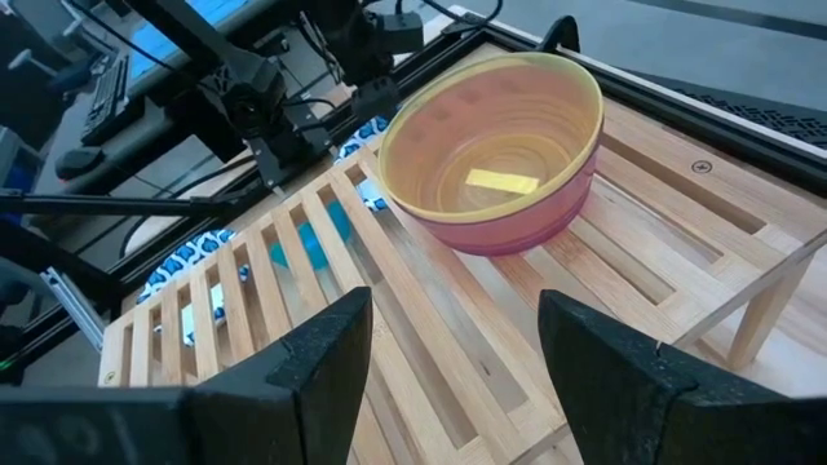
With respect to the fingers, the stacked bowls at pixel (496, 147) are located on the right.
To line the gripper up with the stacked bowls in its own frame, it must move 0.5 inches up.
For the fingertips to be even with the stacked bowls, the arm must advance 6.7 inches.
